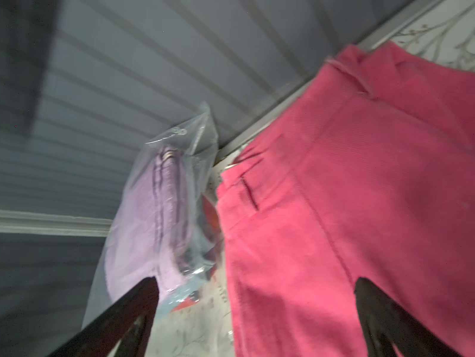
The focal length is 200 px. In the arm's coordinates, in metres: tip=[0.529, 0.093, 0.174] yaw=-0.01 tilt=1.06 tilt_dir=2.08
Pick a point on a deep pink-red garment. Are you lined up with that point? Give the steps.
Deep pink-red garment: pixel (392, 184)
Going straight down, the gripper lands at: (333, 280)
Error right in the picture: about 0.053 m
Error up in the picture: about 0.060 m
Picture right, in the arm's axes = (cos(yaw), sin(yaw)) = (cos(-0.01), sin(-0.01)) = (1.000, -0.010)
Picture up, in the arm's axes = (-sin(yaw), cos(yaw)) = (0.010, 1.000)
Move = error right * picture right + error up * picture up = 0.053 * (1.000, -0.010) + 0.060 * (0.010, 1.000) = (0.054, 0.059) m
Goal = tip + move = (0.529, 0.093) + (0.054, 0.059) = (0.583, 0.152) m
Length of the move = sqrt(0.054^2 + 0.059^2) = 0.080 m
Lined up (within 0.02 m)? 0.080 >= 0.02, so no
